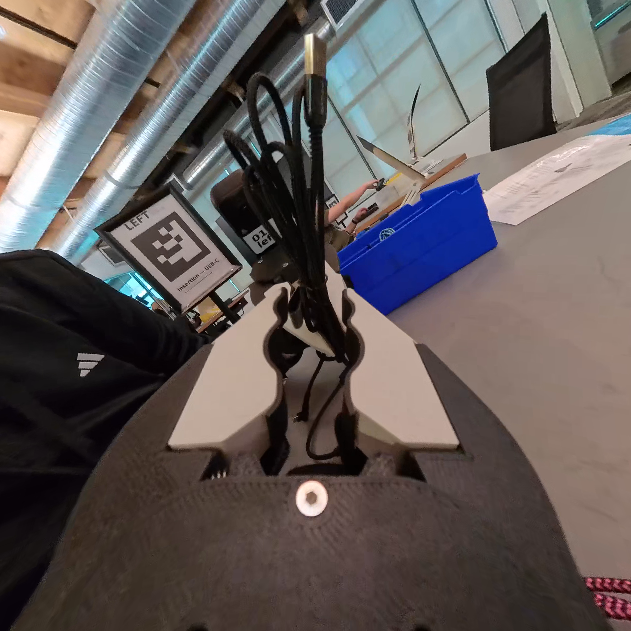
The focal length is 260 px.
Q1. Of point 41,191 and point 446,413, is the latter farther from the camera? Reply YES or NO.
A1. NO

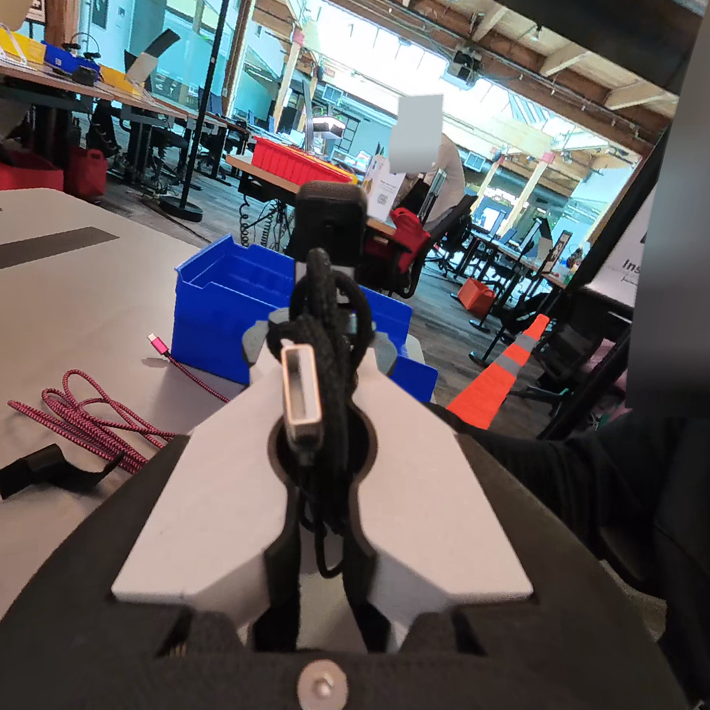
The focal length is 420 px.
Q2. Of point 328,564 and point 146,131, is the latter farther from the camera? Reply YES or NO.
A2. YES

